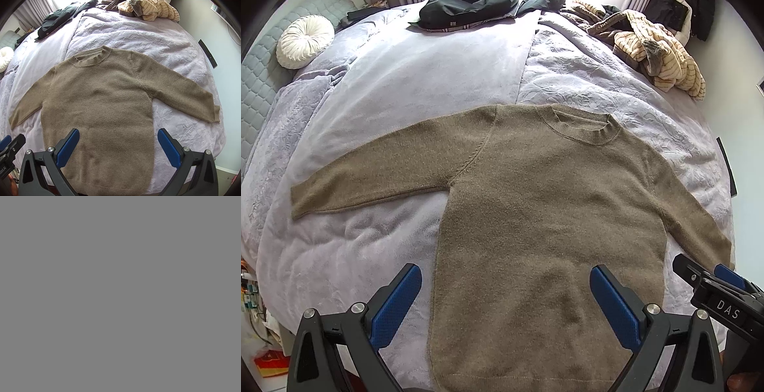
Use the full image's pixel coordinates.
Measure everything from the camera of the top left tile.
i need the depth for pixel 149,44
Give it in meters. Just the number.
0.306
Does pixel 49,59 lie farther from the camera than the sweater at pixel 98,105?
yes
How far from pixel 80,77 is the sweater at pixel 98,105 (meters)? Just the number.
0.126
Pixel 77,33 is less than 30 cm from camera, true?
no
